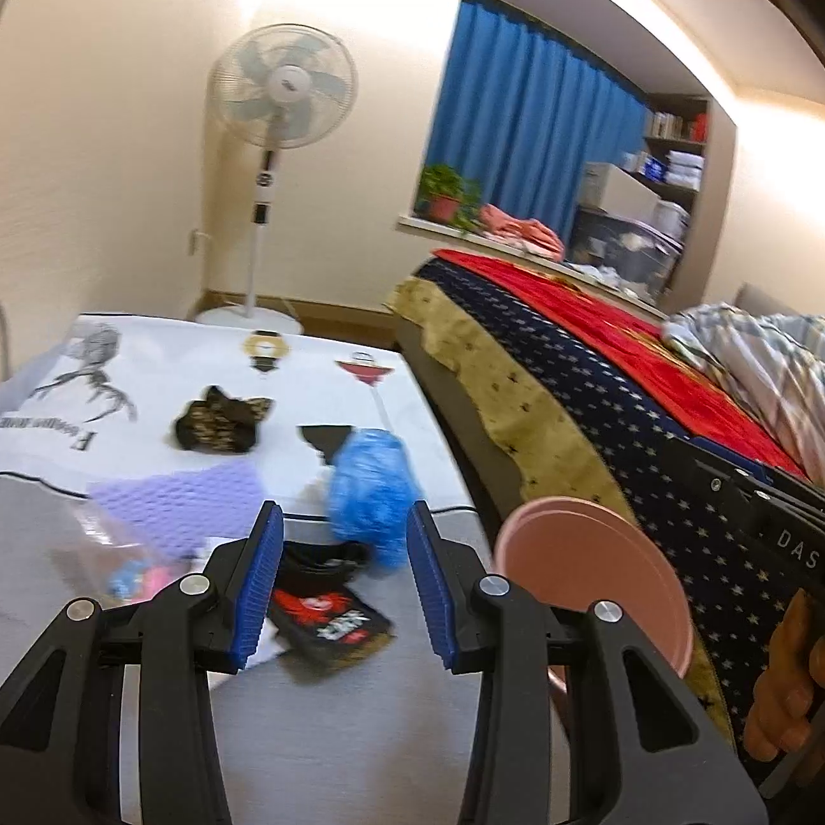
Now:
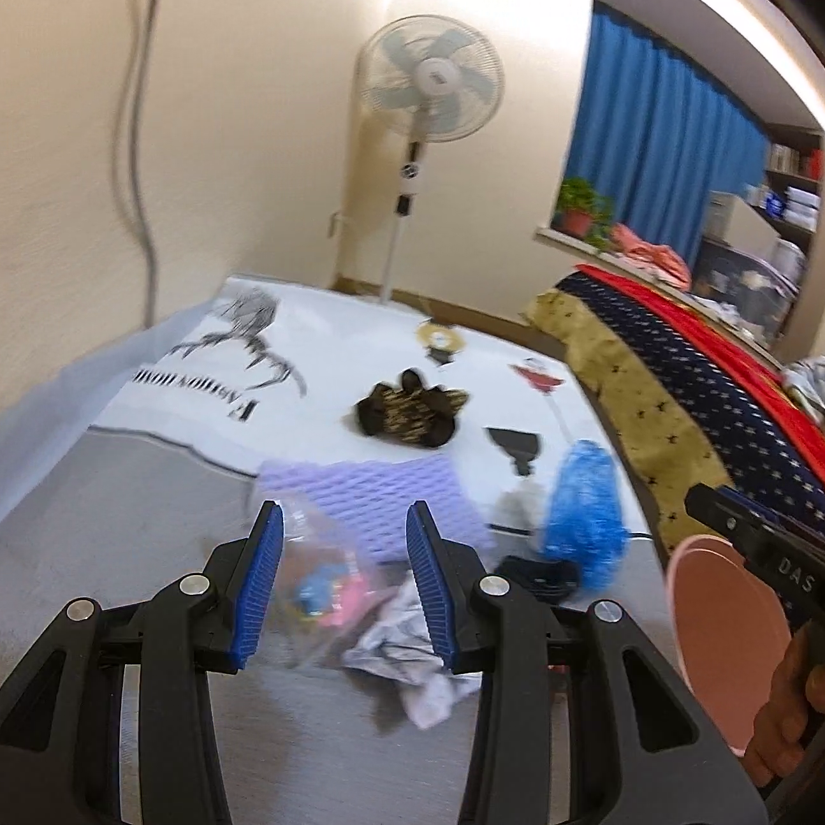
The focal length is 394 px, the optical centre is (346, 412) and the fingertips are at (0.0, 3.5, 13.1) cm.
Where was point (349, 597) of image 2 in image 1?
[151, 588]
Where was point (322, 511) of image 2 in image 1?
[130, 519]
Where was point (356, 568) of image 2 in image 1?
[153, 563]
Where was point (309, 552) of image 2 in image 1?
[112, 553]
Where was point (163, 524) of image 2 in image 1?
[24, 545]
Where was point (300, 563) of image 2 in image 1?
[105, 562]
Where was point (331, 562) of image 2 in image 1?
[133, 559]
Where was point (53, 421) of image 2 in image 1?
out of view
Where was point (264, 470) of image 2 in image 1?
[93, 490]
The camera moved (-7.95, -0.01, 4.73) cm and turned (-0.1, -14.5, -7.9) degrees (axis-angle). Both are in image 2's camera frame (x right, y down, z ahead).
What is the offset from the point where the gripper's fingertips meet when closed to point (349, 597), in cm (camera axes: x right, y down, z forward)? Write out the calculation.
Same point in image 1: (151, 588)
Lens distortion: too large to triangulate
Estimated depth ≈ 17.8 cm
Right of the camera ≈ 0.2 cm
Down from the camera ≈ 9.1 cm
From the fingertips = (right, down, depth) - fingertips = (0.2, 9.1, 17.8) - (0.0, 3.5, 13.1) = (0.2, 5.6, 4.7) cm
Would the fingertips close on that exact spot? no
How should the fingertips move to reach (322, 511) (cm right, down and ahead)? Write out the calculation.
Same point in image 1: (130, 519)
Lens distortion: too large to triangulate
Estimated depth ≈ 22.4 cm
Right of the camera = (x - centre x) * depth / focal length = (322 - 346) * 22.4 / 394 = -1.4 cm
Down from the camera = (y - centre y) * depth / focal length = (511 - 412) * 22.4 / 394 = 5.6 cm
From the fingertips = (right, down, depth) - fingertips = (-1.4, 5.6, 22.4) - (0.0, 3.5, 13.1) = (-1.4, 2.1, 9.3) cm
Would the fingertips close on that exact spot? no
